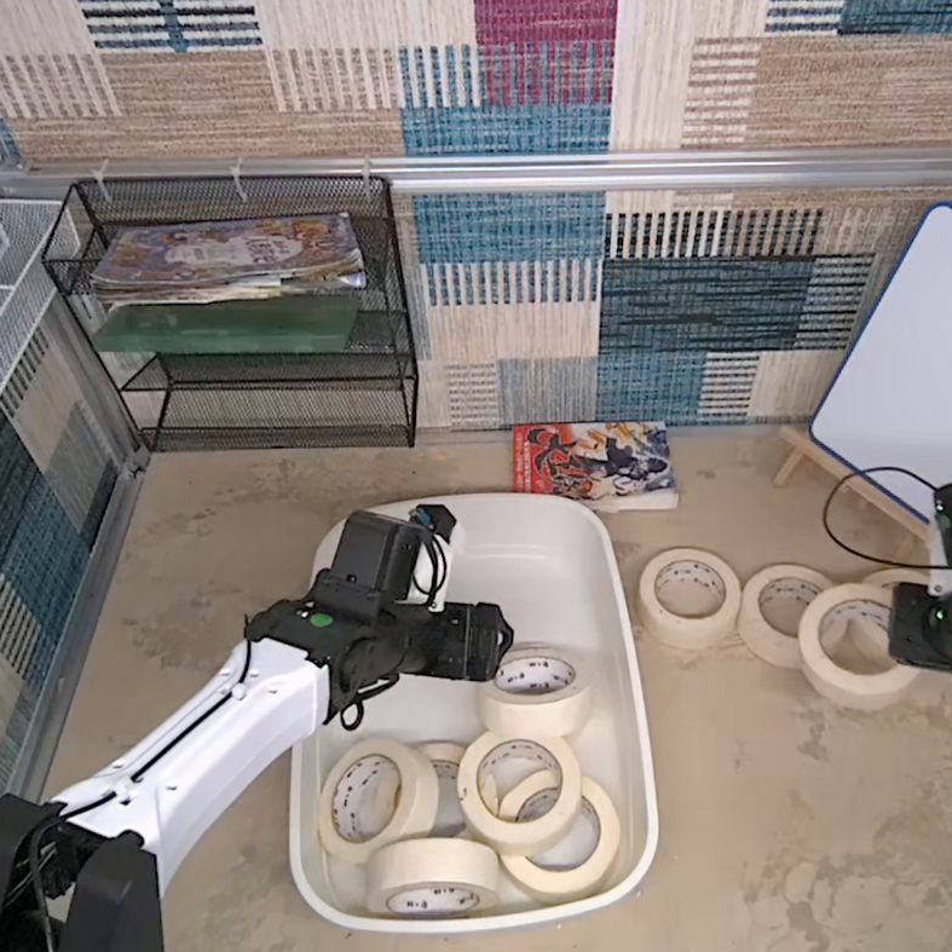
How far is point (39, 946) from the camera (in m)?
0.46
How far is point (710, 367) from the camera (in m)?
1.21
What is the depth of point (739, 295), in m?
1.13
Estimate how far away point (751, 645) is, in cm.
102.9
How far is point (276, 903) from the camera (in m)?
0.85
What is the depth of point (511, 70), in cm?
90.2
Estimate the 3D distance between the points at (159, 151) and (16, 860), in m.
0.77
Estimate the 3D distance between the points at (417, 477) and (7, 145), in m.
0.57
